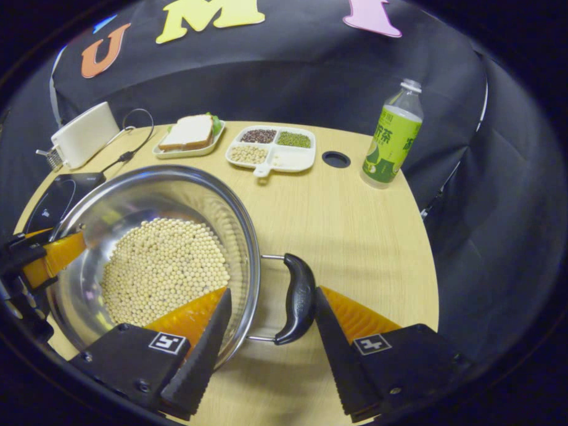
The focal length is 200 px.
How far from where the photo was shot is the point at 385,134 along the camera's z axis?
236mm

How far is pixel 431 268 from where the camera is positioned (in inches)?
8.22

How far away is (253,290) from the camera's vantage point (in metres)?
0.12

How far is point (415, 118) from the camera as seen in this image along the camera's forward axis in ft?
0.64

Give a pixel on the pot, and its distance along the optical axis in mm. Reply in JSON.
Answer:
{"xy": [147, 205], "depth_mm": 219}

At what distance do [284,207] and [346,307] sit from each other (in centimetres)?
18.7

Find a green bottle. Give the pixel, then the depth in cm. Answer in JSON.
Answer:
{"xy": [391, 139], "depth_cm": 23.3}

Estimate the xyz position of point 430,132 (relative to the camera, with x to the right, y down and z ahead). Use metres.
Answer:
(0.490, -0.302, 0.472)

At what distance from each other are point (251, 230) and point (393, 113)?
249mm

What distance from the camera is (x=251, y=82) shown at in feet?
1.49

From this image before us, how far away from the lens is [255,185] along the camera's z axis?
30.3cm

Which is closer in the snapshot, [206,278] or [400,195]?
[206,278]

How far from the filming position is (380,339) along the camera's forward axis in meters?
0.07

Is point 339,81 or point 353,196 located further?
point 339,81

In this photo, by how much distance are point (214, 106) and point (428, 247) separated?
68.1 centimetres

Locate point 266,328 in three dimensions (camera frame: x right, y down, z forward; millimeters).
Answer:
(-16, 131, 167)

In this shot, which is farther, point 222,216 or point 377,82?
point 377,82

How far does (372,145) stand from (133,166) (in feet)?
1.57

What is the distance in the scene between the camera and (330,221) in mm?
260
